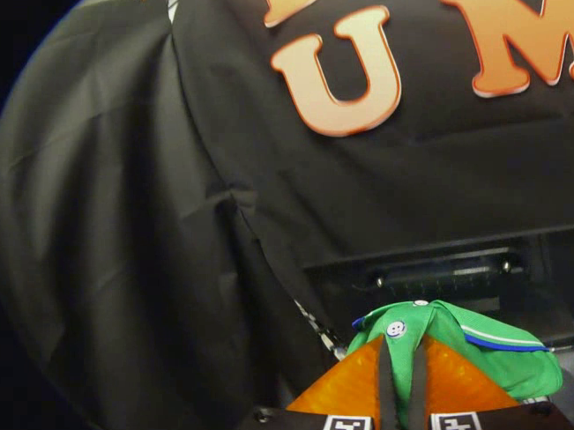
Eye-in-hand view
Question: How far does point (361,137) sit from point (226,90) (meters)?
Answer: 0.492 meters.

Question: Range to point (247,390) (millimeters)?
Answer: 673 millimeters.

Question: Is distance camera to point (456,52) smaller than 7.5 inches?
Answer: No.

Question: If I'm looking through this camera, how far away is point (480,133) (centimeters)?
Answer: 46.4 centimeters.

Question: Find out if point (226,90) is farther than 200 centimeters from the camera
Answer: No.

